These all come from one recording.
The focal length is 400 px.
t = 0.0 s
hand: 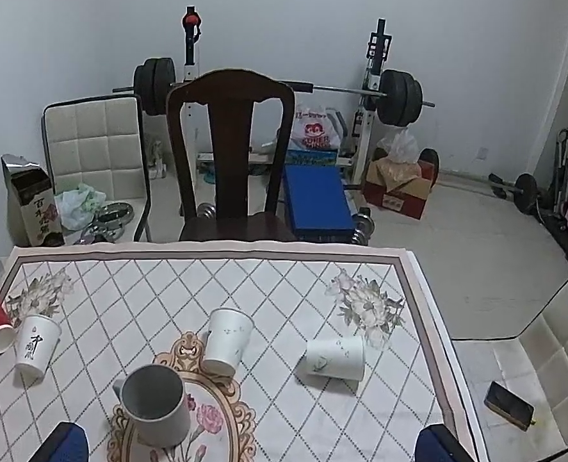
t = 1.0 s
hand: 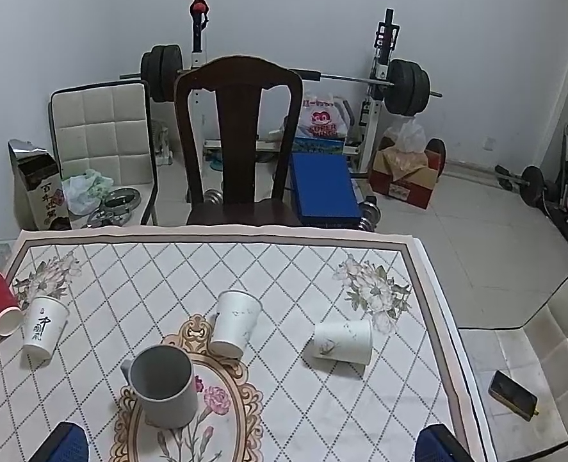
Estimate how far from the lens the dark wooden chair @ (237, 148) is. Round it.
1.3 metres
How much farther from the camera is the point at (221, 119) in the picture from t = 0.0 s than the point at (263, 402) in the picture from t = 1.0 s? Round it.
0.8 metres
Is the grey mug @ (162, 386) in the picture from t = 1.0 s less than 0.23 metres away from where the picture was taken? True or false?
false
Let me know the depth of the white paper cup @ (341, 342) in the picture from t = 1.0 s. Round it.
0.6 metres
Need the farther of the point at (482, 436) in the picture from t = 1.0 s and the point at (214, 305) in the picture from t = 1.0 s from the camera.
the point at (214, 305) in the picture from t = 1.0 s
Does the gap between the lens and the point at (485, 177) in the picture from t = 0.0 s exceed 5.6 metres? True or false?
false
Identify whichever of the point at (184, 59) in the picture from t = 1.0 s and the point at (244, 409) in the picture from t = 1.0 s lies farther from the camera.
the point at (184, 59) in the picture from t = 1.0 s
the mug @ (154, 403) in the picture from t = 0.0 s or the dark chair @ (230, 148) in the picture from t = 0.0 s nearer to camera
the mug
